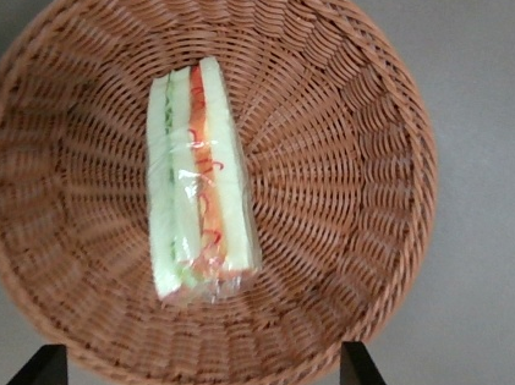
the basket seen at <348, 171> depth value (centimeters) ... 34
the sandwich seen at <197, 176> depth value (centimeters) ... 26
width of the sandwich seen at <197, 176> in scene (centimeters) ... 6
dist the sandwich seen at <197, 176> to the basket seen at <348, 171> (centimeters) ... 13
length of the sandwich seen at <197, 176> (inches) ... 6
